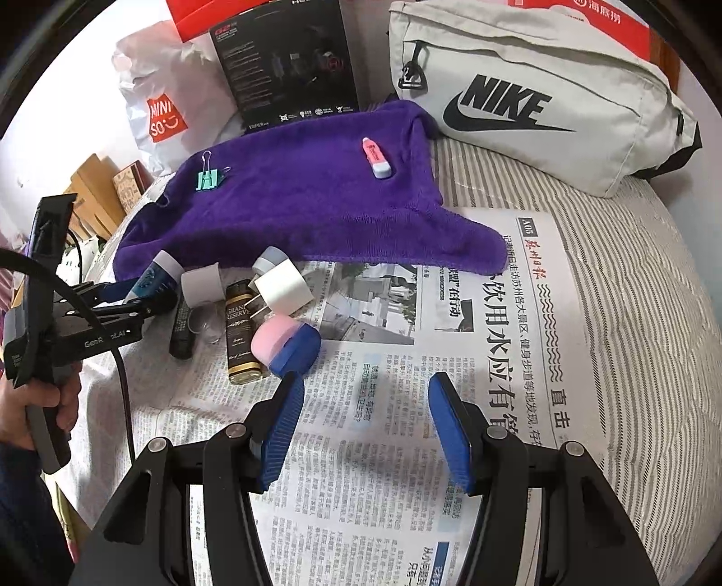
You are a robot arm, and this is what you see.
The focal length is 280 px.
| camera depth of the Nike bag at <533, 99> | 18cm |
| distance camera to the white charger at <282, 289> | 17cm |
| range to the point at <232, 87> | 31cm |
| the newspaper at <406, 406>/the dark gold-label bottle at <242, 334> closer to camera | the newspaper |
| camera range to the point at <302, 138> | 30cm |
